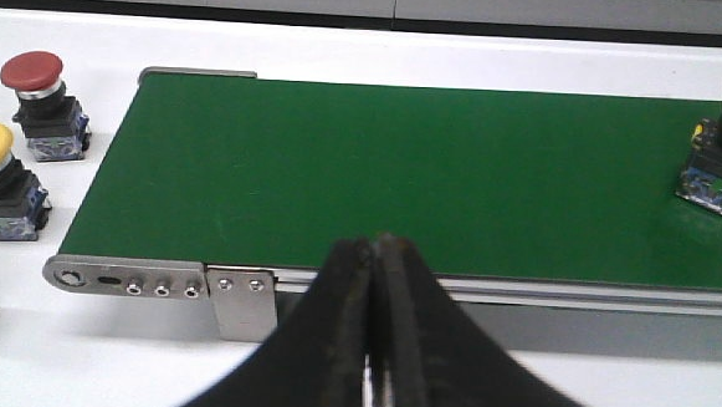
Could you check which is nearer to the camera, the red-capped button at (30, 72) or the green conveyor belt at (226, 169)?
Of the red-capped button at (30, 72) and the green conveyor belt at (226, 169), the one in front from the camera's view is the green conveyor belt.
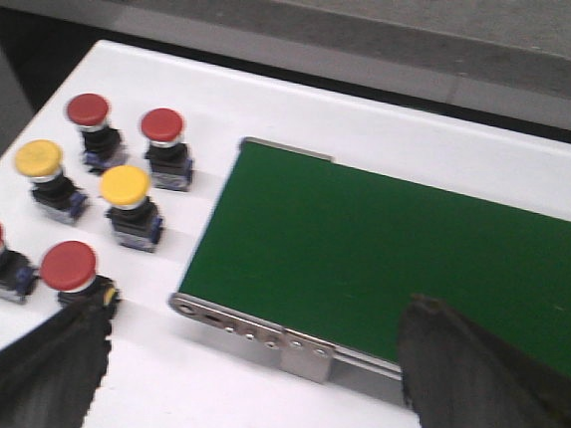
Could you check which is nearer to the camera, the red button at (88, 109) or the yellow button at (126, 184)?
Of the red button at (88, 109) and the yellow button at (126, 184), the one in front from the camera's view is the yellow button.
